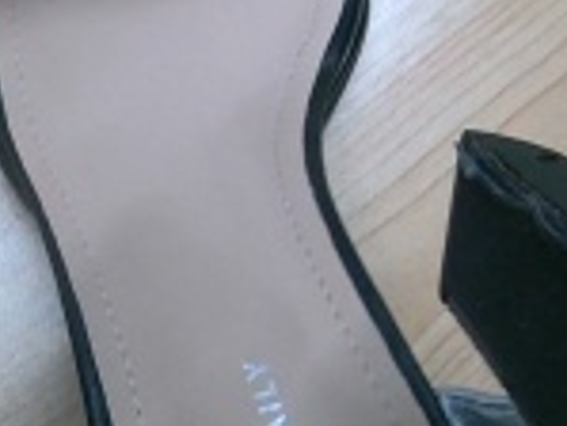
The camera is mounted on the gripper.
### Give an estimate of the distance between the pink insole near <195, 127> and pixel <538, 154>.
69 millimetres

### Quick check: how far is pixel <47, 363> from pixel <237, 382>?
52 millimetres

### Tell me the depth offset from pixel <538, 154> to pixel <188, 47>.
61 millimetres

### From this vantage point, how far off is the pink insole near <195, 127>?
152 millimetres

